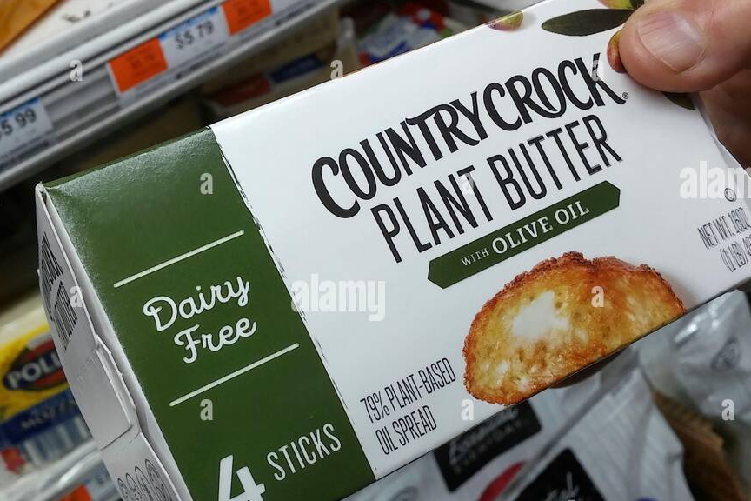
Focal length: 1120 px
the carton of plant butter near (382, 266) end-to-end length: 173 mm
